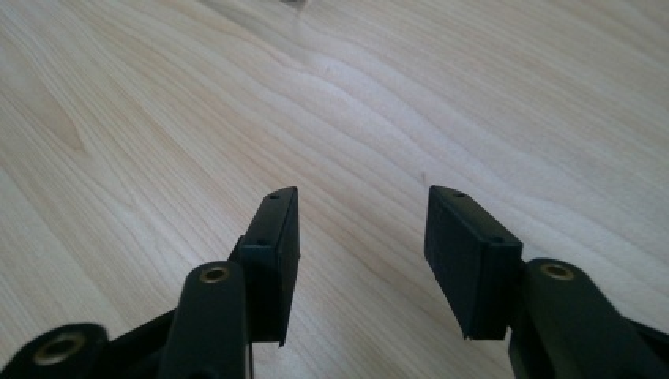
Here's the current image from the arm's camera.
1. Of the two, the spot at pixel [212, 78] and the spot at pixel [534, 100], which is closest to the camera?
A) the spot at pixel [534, 100]
B) the spot at pixel [212, 78]
A
2. Any idea how far the spot at pixel [349, 27] is from the spot at pixel [272, 171]?
A) 3.5 inches
B) 6.8 inches
C) 25.2 inches
D) 13.1 inches
A
3. Work out how far the spot at pixel [272, 171] is from the camera's viewpoint.
A) 13.8 inches
B) 6.6 inches
C) 3.1 inches
B
4. Find the real distance, not the image one, between the spot at pixel [515, 141] and the spot at pixel [212, 78].
A) 6.2 inches
B) 13.6 inches
A
5. depth of the spot at pixel [349, 27]
A) 7.3 inches
B) 15.8 inches
C) 34.2 inches
A
